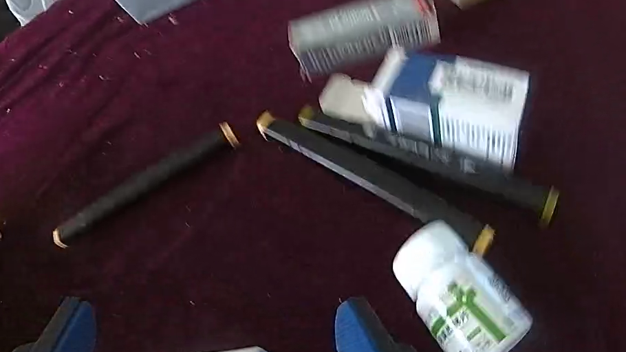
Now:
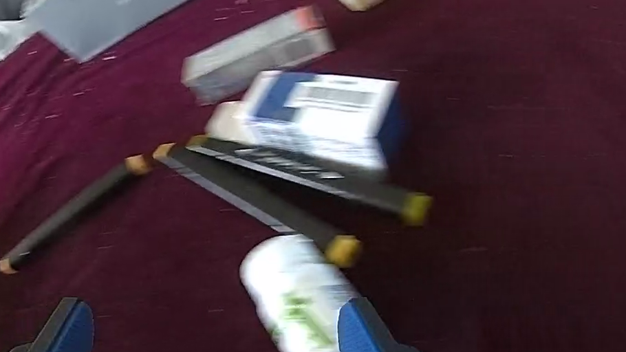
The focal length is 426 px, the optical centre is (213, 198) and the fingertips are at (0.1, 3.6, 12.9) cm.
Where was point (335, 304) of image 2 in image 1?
[498, 297]
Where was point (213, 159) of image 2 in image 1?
[327, 136]
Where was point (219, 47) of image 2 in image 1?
[322, 18]
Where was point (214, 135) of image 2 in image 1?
[326, 110]
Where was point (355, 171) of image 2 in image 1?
[487, 162]
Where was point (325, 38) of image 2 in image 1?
[434, 24]
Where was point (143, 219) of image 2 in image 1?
[240, 196]
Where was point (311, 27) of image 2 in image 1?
[424, 12]
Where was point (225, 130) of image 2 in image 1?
[338, 105]
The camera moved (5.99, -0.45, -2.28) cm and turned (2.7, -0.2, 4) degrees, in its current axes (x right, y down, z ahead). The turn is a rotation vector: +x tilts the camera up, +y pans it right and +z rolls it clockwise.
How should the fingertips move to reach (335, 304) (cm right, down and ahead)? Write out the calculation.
Match in image 1: (498, 297)
Lens distortion: too large to triangulate
Estimated depth ≈ 14.2 cm
Right of the camera ≈ 4.3 cm
Down from the camera ≈ 3.7 cm
Offset = (right, down, depth) − fingertips = (4.3, 3.7, 14.2) − (0.1, 3.6, 12.9) = (4.2, 0.1, 1.3) cm
Would the fingertips close on that exact spot? maybe
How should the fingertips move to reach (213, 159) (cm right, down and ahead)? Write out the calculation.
Match in image 1: (327, 136)
Lens distortion: small
With the camera's turn undone = (327, 136) rotated by (-2.7, 0.2, -4) degrees = (324, 149)
Disparity in x = 324 − 213 = 111 px
Pixels from centre = 324 − 213 = 111 px
Depth = (focal length × move right − pixels from centre × move ahead) / disparity = (426 × 5.99 − 111 × (-2.28)) / 111 = (2551.74 − (-253.08)) / 111 = 2804.82 / 111 = 25.3 cm
Right of the camera = (x − centre x) × depth / focal length = (213 − 213) × 25.3 / 426 = 0.0 cm
Down from the camera = (y − centre y) × depth / focal length = (159 − 198) × 25.3 / 426 = -2.3 cm
Offset = (right, down, depth) − fingertips = (0.0, -2.3, 25.3) − (0.1, 3.6, 12.9) = (-0.1, -5.9, 12.4) cm
Would the fingertips close on that exact spot? no
